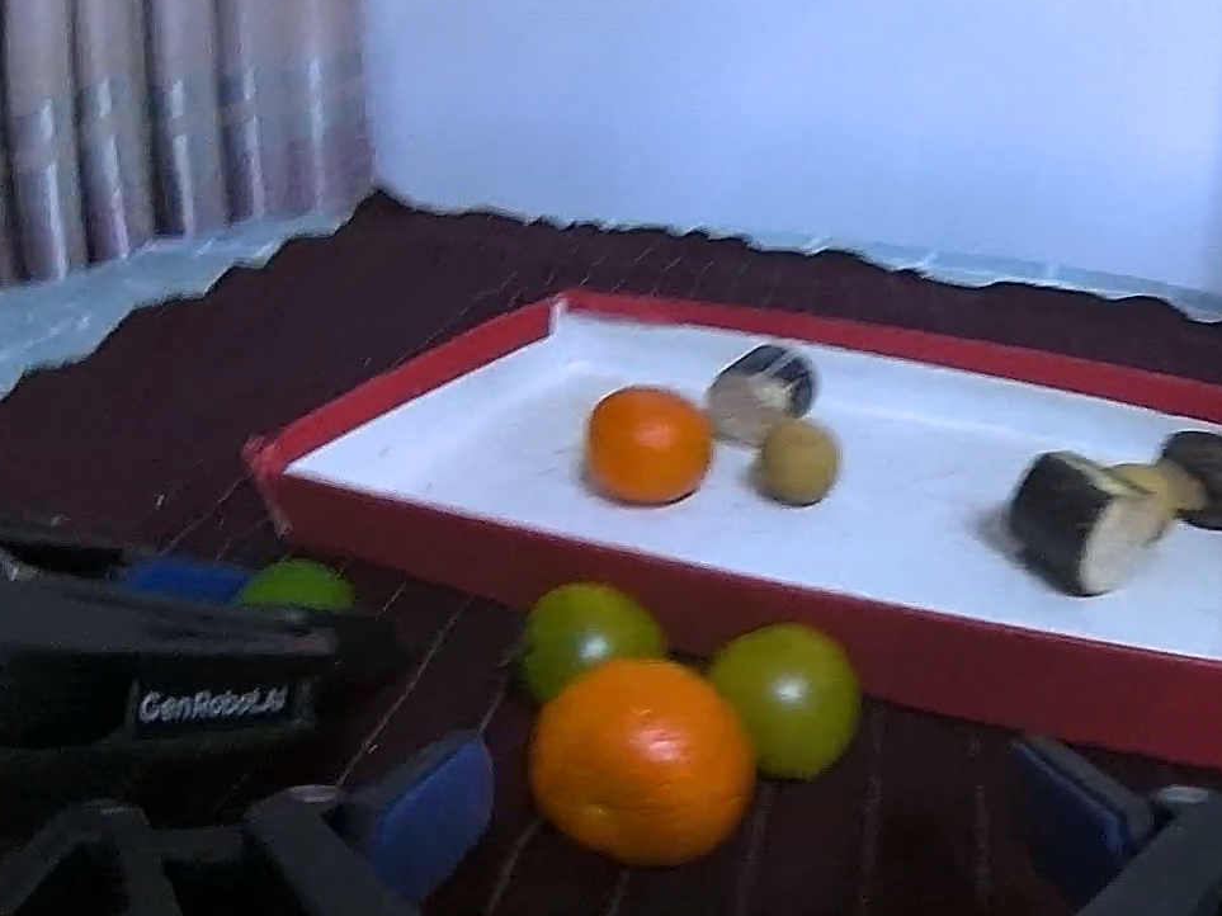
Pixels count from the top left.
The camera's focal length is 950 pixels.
Q1. If depth is the z coordinate along the optical axis, pointing away from the lens, is the depth of the large orange near [637, 759] higher than that of the mottled brown-yellow fruit near [798, 456]?
A1. no

Q2. Turning the camera which way, right or left, would succeed in moving the mottled brown-yellow fruit near [798, 456] toward the centre of the frame?
A2. right

Q3. If the mottled brown-yellow fruit near [798, 456] gets picked up only if it is not closer to the camera than the large orange near [637, 759], does the mottled brown-yellow fruit near [798, 456] get picked up?
A3. yes

Q4. If the image were flipped top to bottom before planning, on which side, left or right, would the mottled brown-yellow fruit near [798, 456] appear?
A4. right

